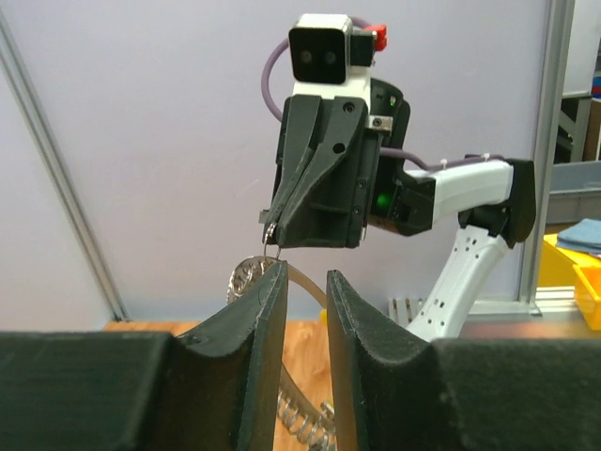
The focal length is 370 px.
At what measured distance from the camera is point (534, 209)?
52.6 centimetres

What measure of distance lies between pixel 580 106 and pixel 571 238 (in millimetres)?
2843

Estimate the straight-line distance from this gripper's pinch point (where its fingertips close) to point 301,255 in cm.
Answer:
71.2

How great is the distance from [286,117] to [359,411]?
0.746ft

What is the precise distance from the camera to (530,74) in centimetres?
63.3

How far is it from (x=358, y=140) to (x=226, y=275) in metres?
0.724

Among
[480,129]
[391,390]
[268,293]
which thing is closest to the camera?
[391,390]

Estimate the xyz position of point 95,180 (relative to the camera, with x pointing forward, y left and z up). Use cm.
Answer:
(84.9, 49.2, 11.2)

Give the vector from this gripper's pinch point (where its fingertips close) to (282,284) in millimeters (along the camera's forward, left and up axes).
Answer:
(-17, 8, -1)

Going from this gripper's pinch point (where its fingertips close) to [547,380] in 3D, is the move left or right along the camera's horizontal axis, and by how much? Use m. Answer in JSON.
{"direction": "right", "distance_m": 0.022}

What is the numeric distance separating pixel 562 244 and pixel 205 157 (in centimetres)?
112.0

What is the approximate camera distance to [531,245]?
743 millimetres

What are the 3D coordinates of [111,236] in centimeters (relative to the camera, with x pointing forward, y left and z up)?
(90.7, 48.6, -1.8)

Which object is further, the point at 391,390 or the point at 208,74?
the point at 208,74

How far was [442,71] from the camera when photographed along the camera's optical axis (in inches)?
25.67

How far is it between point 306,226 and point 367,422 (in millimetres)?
155

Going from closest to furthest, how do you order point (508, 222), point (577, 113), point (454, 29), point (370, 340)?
point (370, 340) < point (508, 222) < point (454, 29) < point (577, 113)

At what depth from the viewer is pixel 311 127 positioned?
0.241m

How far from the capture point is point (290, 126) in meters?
0.245

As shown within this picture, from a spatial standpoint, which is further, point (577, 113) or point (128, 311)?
point (577, 113)

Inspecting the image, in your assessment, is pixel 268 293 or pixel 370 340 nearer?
pixel 370 340

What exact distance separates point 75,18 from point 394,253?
2.645 ft

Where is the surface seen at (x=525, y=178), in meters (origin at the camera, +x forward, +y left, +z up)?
(0.489, -0.295, 0.068)

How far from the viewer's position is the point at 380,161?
360 millimetres

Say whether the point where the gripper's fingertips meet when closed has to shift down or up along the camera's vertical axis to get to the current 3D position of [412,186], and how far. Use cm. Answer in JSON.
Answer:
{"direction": "up", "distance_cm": 6.1}

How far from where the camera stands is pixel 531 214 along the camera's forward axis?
523mm

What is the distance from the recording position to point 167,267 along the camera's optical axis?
3.028 feet
